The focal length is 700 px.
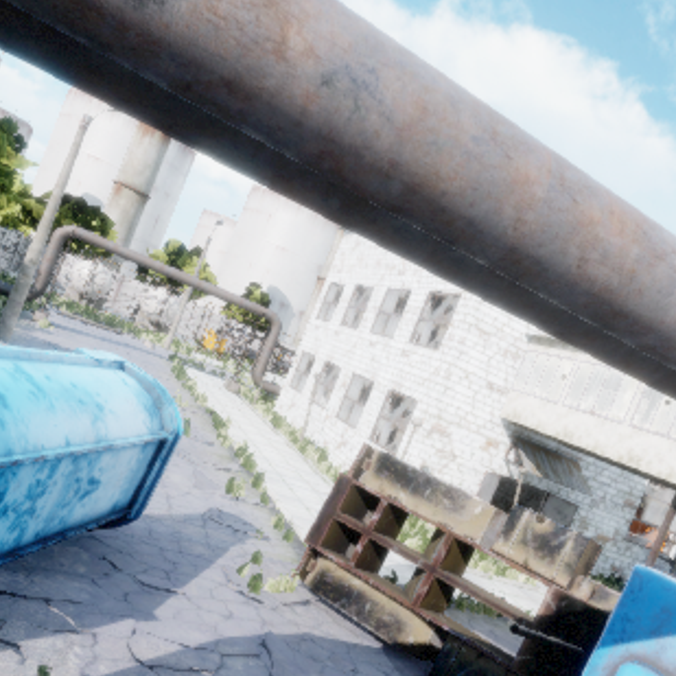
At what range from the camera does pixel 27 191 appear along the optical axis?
81408 millimetres

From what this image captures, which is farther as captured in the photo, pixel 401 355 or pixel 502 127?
pixel 401 355

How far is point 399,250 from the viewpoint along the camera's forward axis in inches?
155

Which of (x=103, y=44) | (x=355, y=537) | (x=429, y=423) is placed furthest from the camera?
(x=429, y=423)

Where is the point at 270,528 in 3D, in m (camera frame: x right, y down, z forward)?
(-1.46, 4.40, 16.10)

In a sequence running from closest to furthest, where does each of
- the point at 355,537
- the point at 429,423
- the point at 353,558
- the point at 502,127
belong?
the point at 502,127 → the point at 353,558 → the point at 355,537 → the point at 429,423

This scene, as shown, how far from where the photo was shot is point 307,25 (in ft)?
8.71

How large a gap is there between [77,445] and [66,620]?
210 cm

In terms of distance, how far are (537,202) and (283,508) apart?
1592 centimetres

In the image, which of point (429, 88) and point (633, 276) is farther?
point (633, 276)

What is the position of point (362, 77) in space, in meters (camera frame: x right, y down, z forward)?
(0.12, -0.92, 2.71)

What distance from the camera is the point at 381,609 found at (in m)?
11.3

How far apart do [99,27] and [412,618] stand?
10208 millimetres

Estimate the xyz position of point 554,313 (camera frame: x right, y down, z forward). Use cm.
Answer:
(131, -14, 410)

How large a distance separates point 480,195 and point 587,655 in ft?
27.7

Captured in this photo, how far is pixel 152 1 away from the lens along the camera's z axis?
8.35 feet

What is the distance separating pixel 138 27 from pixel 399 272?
28413mm

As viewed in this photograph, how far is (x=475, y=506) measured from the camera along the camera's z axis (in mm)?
11255

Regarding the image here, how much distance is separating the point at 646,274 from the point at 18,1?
259 cm

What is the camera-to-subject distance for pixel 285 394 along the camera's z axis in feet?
130

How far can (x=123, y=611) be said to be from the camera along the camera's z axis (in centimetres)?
926

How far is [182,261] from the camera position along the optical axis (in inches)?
3371

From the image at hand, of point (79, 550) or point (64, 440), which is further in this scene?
point (79, 550)
